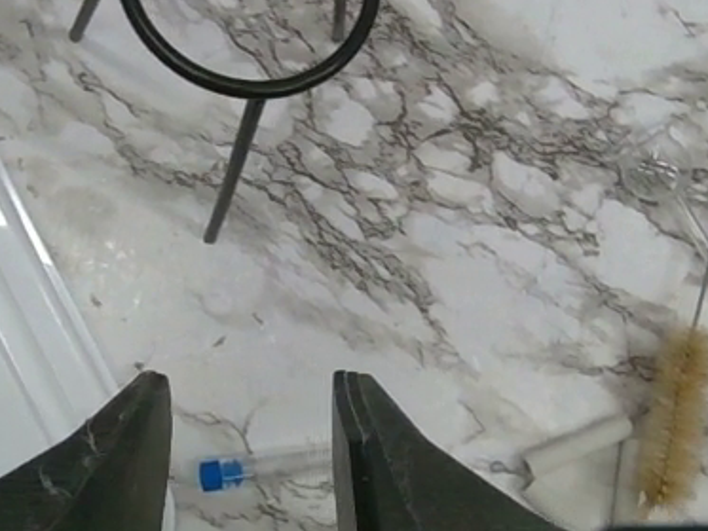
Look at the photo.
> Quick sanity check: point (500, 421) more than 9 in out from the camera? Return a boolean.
True
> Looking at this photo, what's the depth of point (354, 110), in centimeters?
38.4 cm.
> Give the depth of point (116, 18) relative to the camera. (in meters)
0.360 m.
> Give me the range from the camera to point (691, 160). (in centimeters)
42.7 cm.
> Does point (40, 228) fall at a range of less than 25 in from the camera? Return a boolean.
True
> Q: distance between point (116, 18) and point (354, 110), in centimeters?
11.4 cm.
